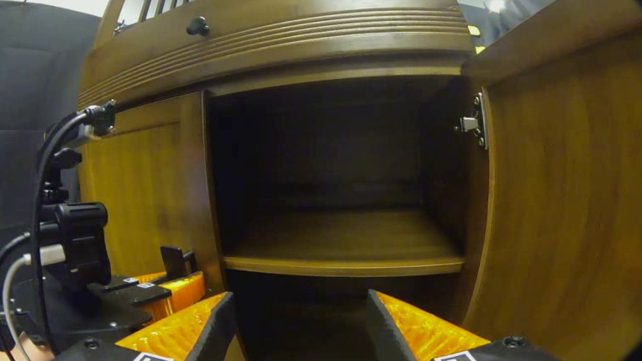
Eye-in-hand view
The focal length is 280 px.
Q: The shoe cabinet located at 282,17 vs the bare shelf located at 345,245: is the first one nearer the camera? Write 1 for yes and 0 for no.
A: 1
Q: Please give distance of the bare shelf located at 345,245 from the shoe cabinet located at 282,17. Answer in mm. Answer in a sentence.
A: As the crow flies, the bare shelf located at 345,245 to the shoe cabinet located at 282,17 is 319 mm.
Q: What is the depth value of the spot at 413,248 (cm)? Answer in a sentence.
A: The camera sees the spot at 413,248 at a depth of 31.1 cm.
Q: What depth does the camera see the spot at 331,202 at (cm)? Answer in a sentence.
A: In camera coordinates, the spot at 331,202 has a depth of 64.1 cm.
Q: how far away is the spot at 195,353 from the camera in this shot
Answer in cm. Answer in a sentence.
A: The camera sees the spot at 195,353 at a depth of 7.4 cm.
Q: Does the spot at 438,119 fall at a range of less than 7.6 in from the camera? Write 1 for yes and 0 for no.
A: 0
